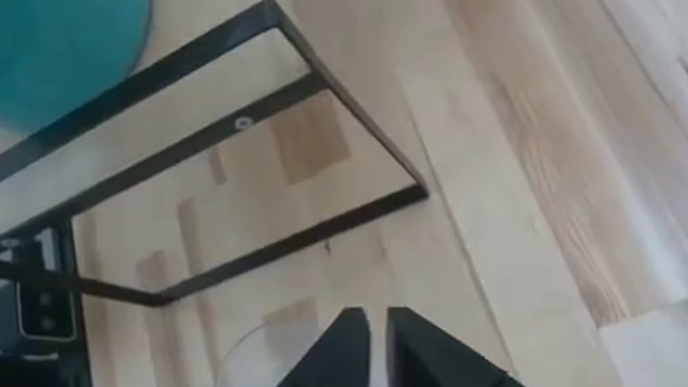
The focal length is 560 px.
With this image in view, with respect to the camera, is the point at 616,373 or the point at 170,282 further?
the point at 170,282

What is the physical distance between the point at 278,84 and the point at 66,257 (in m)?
0.29

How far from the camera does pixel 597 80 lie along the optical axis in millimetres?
317

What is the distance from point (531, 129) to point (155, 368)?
28.1cm

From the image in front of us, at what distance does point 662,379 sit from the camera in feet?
0.86

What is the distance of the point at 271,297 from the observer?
351 mm

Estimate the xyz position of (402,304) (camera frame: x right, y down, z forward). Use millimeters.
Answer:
(33, 63, 319)

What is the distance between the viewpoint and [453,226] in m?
0.32

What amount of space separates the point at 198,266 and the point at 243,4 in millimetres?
205

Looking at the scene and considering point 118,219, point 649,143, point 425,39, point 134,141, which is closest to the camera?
point 134,141

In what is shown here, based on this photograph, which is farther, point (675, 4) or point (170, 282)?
point (170, 282)

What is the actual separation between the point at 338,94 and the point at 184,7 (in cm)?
7.8

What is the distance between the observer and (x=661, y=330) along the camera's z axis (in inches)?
10.58

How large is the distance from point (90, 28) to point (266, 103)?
7.6cm

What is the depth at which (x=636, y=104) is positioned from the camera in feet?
1.00

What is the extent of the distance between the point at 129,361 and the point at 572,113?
1.056 ft

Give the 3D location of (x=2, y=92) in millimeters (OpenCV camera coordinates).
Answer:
(-129, -38, 209)

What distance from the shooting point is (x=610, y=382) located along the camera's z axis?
270 millimetres

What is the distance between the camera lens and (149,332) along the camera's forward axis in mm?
377

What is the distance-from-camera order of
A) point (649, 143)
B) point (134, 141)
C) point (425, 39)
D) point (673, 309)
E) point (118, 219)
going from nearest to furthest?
1. point (134, 141)
2. point (673, 309)
3. point (649, 143)
4. point (425, 39)
5. point (118, 219)

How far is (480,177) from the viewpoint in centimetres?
32.5

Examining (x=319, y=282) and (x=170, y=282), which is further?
(x=170, y=282)

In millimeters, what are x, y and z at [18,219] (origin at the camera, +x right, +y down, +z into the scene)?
(-144, 11, 241)
